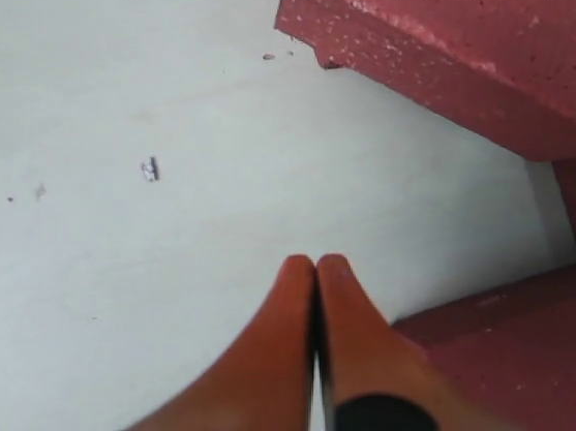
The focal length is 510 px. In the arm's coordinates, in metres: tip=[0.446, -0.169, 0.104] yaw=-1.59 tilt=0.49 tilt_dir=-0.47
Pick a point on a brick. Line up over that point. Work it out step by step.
Brick: at (510, 33)
Going straight down, the gripper lands at: (255, 249)
Error right in the picture ≈ 0.066 m
Error up in the picture ≈ 0.073 m
Picture right, in the arm's axes = (cos(yaw), sin(yaw)) = (cos(-1.59), sin(-1.59)) = (-0.019, -1.000)
Picture up, in the arm's axes = (-sin(yaw), cos(yaw)) = (1.000, -0.019)
Move = error right · picture right + error up · picture up = 0.066 · (-0.019, -1.000) + 0.073 · (1.000, -0.019) = (0.072, -0.067) m
New position = tip + move = (0.446, -0.169) + (0.072, -0.067) = (0.518, -0.236) m
Distance to move = √(0.072² + (-0.067)²) = 0.098 m
Already lined up (within 0.02 m)? 0.098 ≥ 0.02, so no
